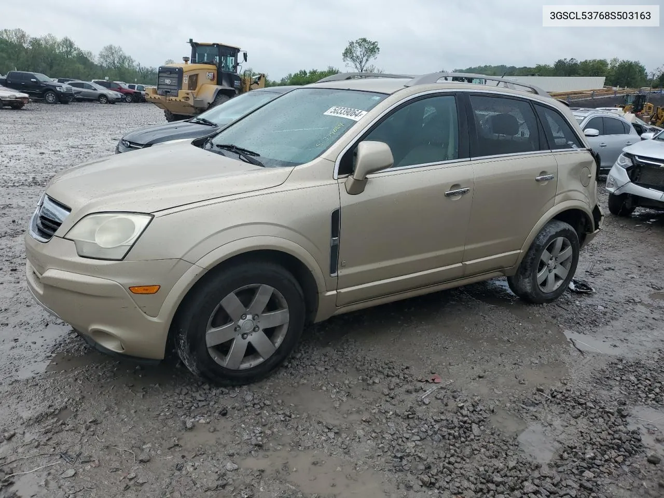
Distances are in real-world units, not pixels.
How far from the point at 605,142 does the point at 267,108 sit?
10283mm

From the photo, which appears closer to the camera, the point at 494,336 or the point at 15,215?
the point at 494,336

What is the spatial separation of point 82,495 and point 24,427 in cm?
68

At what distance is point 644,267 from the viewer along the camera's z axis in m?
6.41

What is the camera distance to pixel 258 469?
2.73 metres

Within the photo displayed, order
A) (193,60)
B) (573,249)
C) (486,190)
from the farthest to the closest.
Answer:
1. (193,60)
2. (573,249)
3. (486,190)

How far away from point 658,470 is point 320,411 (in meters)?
1.81

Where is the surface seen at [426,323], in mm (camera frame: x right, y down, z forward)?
(754, 593, 4453)

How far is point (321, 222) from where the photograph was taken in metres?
3.39

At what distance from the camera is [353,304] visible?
148 inches

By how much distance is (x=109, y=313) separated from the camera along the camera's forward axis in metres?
2.94

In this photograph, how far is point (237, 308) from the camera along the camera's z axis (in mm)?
3203

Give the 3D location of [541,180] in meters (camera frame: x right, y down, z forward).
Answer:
(1.69, -0.55, 4.51)

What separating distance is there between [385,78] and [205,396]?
294 centimetres

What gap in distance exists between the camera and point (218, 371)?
10.6 feet

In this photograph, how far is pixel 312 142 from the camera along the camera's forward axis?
3.69 metres

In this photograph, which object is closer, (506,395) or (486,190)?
(506,395)

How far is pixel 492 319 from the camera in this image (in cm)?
462

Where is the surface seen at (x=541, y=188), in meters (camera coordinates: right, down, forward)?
(1.70, -0.49, 4.54)

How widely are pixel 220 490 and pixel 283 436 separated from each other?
0.50 m

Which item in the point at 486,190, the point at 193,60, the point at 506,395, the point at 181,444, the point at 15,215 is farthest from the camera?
the point at 193,60

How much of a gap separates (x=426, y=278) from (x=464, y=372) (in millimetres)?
713
